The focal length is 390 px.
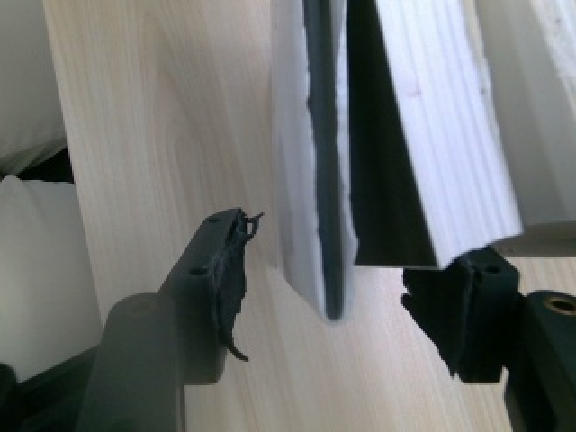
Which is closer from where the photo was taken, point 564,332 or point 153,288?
point 564,332

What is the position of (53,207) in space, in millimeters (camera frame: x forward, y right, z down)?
(335, -201, -7)

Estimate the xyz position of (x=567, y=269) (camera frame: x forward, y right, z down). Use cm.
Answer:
(25.9, 18.8, 3.6)

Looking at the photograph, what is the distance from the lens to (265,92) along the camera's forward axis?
269 mm

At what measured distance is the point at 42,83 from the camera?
0.361 meters

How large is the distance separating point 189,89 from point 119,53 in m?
0.056

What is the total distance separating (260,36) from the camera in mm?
274

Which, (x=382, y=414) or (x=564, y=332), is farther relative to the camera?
(x=382, y=414)

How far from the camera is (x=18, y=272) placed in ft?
1.000

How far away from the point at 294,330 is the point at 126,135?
0.171 meters

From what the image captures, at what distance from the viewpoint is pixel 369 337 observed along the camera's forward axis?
0.828 ft

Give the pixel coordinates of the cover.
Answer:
(319, 162)

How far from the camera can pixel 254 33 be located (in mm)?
274

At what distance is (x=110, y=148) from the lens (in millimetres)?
263

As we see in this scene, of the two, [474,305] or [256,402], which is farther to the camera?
[256,402]

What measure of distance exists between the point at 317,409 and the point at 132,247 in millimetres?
158

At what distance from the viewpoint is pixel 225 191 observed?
26.2 cm

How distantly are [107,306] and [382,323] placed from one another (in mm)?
177
